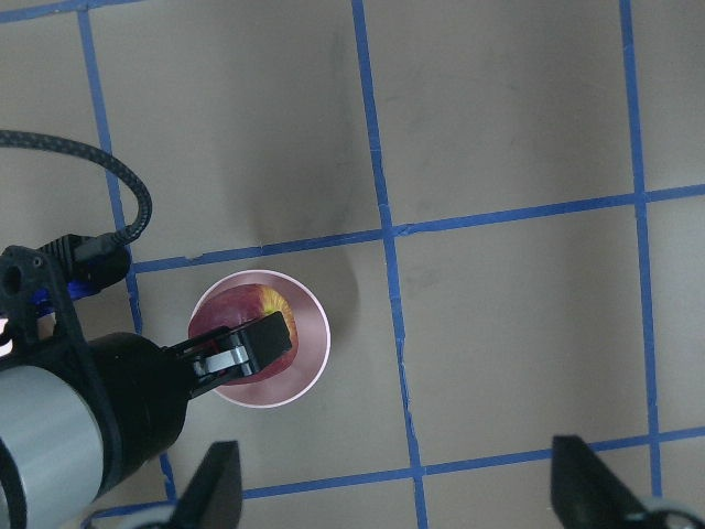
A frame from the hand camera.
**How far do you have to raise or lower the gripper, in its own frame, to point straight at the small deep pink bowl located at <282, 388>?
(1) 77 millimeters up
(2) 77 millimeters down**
(2) 77 millimeters down

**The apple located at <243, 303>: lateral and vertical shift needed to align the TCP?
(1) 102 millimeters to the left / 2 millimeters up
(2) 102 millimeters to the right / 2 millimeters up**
(1) 102 millimeters to the left / 2 millimeters up

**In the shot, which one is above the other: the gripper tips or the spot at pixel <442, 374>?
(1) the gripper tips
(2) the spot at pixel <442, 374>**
(2) the spot at pixel <442, 374>

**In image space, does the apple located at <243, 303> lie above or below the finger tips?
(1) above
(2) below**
(1) above

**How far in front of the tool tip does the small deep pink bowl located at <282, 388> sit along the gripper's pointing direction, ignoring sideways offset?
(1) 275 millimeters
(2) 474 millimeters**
(1) 275 millimeters

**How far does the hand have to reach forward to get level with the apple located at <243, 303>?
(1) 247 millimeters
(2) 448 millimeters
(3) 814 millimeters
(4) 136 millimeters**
(1) 247 millimeters

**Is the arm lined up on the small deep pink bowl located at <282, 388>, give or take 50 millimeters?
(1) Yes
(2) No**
(2) No

